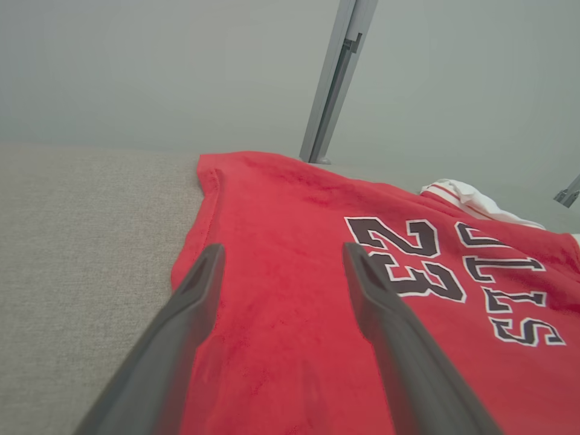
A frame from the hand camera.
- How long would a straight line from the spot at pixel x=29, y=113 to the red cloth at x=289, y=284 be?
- Approximately 55.6 cm.
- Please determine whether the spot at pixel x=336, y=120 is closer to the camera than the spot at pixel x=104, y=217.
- No.
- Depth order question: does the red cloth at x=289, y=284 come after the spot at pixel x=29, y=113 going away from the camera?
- No.
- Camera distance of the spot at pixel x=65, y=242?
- Approximately 18.5 cm.
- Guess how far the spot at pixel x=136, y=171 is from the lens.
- Approximately 27.8 cm.
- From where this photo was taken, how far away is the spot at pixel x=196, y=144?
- Approximately 59.0 cm.
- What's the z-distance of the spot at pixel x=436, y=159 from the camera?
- Approximately 79.4 cm.
